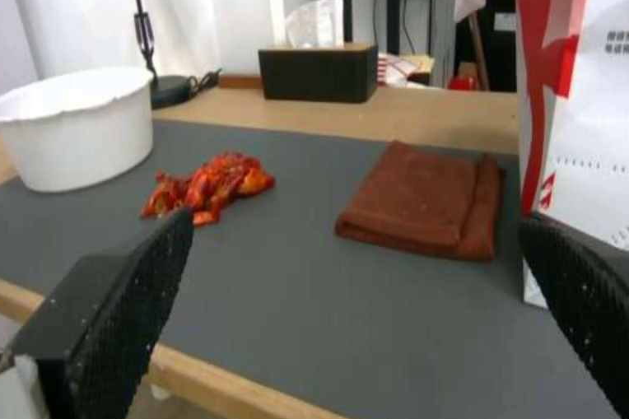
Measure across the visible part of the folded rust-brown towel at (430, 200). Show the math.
Physical size ≈ 15.3 cm
Endpoints: (357, 190), (499, 211)
Size in pixels = √((499 - 357)² + (211 - 190)²) = 144 px
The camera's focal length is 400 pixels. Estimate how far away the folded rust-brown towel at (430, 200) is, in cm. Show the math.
Distance from the camera = focal length × physical size / size in pixels = 400 × 15.3 / 144 = 42.5 cm
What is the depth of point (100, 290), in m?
0.08
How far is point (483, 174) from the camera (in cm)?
48.3
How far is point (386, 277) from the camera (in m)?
0.37
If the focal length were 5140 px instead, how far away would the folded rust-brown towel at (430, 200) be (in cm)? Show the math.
Distance from the camera = focal length × physical size / size in pixels = 5140 × 15.3 / 144 = 546.1 cm
